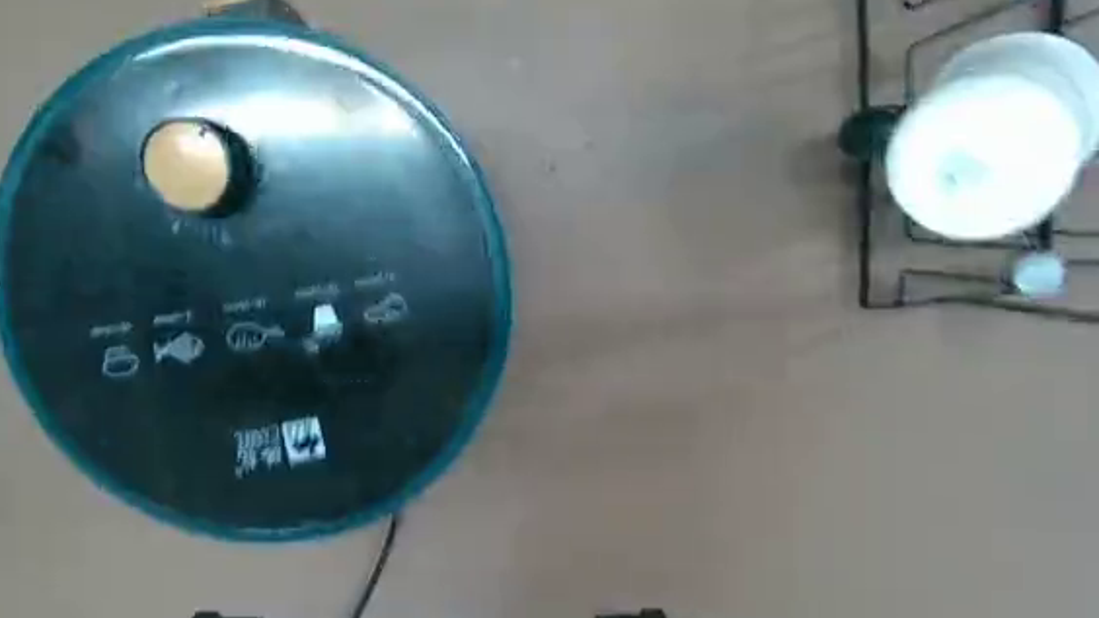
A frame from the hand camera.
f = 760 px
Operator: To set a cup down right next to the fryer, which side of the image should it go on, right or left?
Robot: left
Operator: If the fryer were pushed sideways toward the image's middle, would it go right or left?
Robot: right
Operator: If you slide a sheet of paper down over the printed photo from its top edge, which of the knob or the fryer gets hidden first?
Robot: the knob
